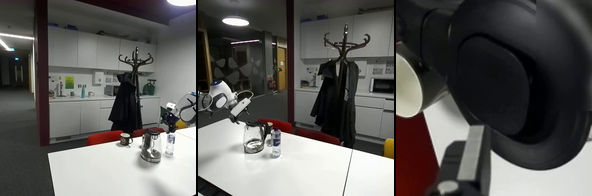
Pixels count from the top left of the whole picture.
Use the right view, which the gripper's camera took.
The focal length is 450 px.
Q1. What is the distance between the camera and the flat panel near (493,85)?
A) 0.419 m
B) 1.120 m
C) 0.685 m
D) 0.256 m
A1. D)

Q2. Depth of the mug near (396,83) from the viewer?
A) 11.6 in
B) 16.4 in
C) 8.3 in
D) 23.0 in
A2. D)

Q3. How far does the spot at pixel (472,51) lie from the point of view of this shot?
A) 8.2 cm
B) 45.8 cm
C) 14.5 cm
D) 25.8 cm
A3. D)

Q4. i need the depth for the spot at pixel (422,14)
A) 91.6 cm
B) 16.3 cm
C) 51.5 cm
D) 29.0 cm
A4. D)

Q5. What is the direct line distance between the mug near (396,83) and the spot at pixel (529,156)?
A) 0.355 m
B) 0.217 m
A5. A)

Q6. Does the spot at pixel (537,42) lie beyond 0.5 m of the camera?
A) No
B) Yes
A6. A)

